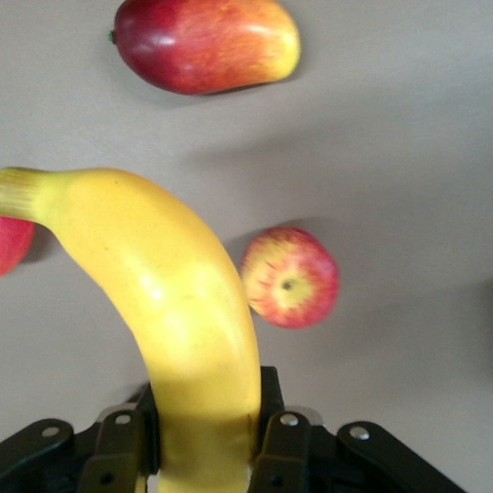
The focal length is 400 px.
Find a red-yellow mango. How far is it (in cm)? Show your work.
Location: (205, 43)
Edge pixels: (117, 47), (300, 47)
Size in pixels = 300 − 117 = 183 px
True size ≈ 12.0 cm
Depth = focal length × true size / size in pixels = 400 × 12.0 / 183 = 26.2 cm
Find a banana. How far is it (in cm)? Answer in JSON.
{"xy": [176, 297], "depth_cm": 11.6}
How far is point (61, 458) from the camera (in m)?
0.105
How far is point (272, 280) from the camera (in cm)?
27.3
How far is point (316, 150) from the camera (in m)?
0.312
